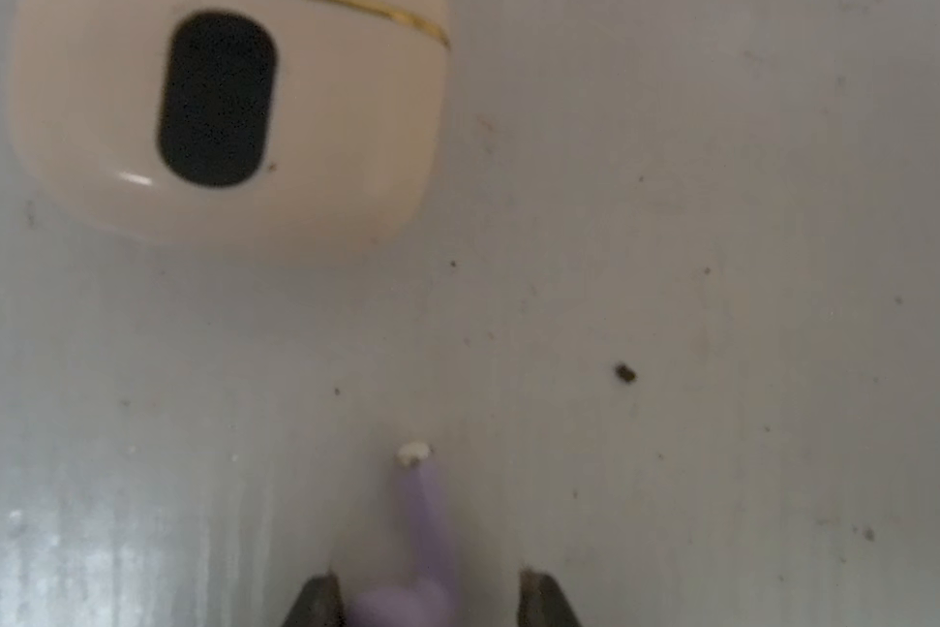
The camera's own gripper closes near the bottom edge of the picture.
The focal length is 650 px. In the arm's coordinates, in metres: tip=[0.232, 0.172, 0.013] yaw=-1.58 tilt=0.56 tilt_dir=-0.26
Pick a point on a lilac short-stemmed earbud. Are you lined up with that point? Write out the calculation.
Lilac short-stemmed earbud: pixel (414, 604)
Going straight down, the gripper lands at: (424, 610)
Error right in the image ≈ -0.001 m
Error up in the image ≈ 0.001 m
Image right, in the arm's axes = (cos(yaw), sin(yaw)) = (cos(-1.58), sin(-1.58)) = (-0.009, -1.000)
Image up, in the arm's axes = (-sin(yaw), cos(yaw)) = (1.000, -0.009)
Move = error right × image right + error up × image up = -0.001 × (-0.009, -1.000) + 0.001 × (1.000, -0.009) = (0.001, 0.001) m
Goal = tip + move = (0.232, 0.172) + (0.001, 0.001) = (0.233, 0.173) m
Distance to move = √(0.001² + 0.001²) = 0.001 m
Lined up (within 0.02 m)? 0.001 < 0.02, so yes
